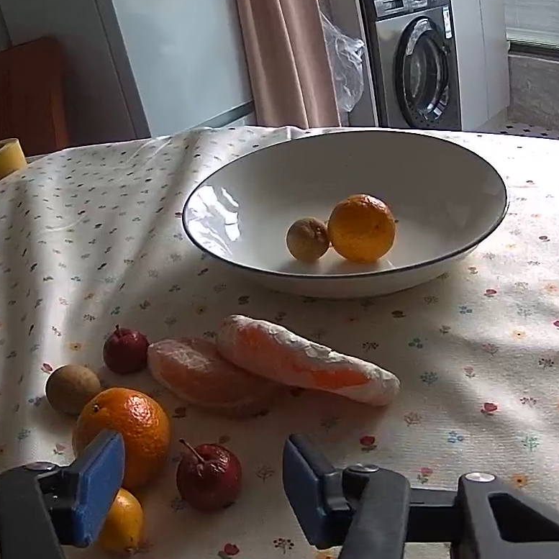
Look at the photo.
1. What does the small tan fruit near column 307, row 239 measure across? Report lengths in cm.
2.6
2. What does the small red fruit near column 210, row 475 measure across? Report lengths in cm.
2.5
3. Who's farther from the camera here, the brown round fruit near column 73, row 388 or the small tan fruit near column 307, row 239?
small tan fruit
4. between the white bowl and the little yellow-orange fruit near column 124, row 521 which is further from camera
white bowl
